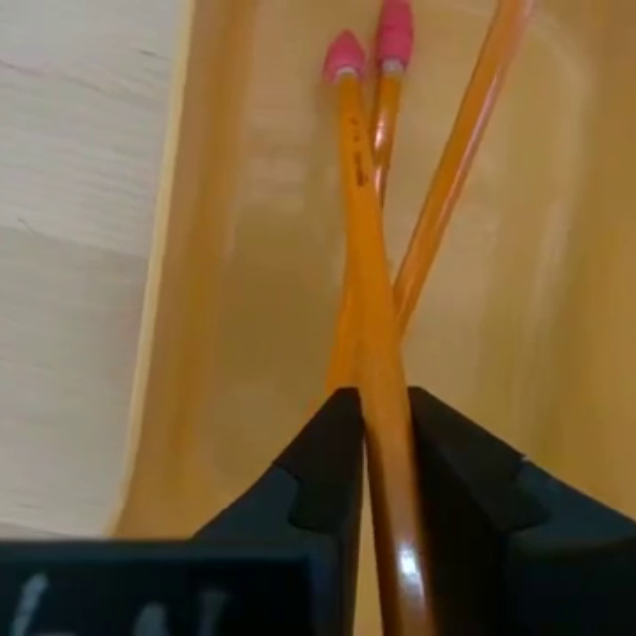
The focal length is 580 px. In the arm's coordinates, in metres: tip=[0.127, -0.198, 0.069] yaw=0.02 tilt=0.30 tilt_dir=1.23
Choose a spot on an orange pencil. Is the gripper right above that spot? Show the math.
Orange pencil: at (400, 537)
Going straight down, the gripper lands at: (381, 413)
Offset right in the image: about -0.003 m
Offset up in the image: about -0.010 m
Image right, in the arm's axes = (cos(yaw), sin(yaw)) = (cos(0.02), sin(0.02)) = (1.000, 0.020)
Image up, in the arm's axes = (-sin(yaw), cos(yaw)) = (-0.020, 1.000)
Move = offset right * image right + offset up * image up = -0.003 * (1.000, 0.020) + (-0.010) * (-0.020, 1.000) = (-0.003, -0.010) m
Goal = tip + move = (0.127, -0.198) + (-0.003, -0.010) = (0.124, -0.208) m
Distance to move = sqrt((-0.003)^2 + (-0.010)^2) = 0.010 m
Lined up (within 0.02 m)? 0.010 < 0.02, so yes
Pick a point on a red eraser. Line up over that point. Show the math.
Red eraser: at (345, 60)
Going straight down, the gripper lands at: (381, 413)
Offset right in the image: about 0.002 m
Offset up in the image: about 0.087 m
Image right, in the arm's axes = (cos(yaw), sin(yaw)) = (cos(0.02), sin(0.02)) = (1.000, 0.020)
Image up, in the arm's axes = (-sin(yaw), cos(yaw)) = (-0.020, 1.000)
Move = offset right * image right + offset up * image up = 0.002 * (1.000, 0.020) + 0.087 * (-0.020, 1.000) = (0.000, 0.087) m
Goal = tip + move = (0.127, -0.198) + (0.000, 0.087) = (0.127, -0.111) m
Distance to move = sqrt(0.000^2 + 0.087^2) = 0.087 m
Lined up already (within 0.02 m)? 0.087 >= 0.02, so no
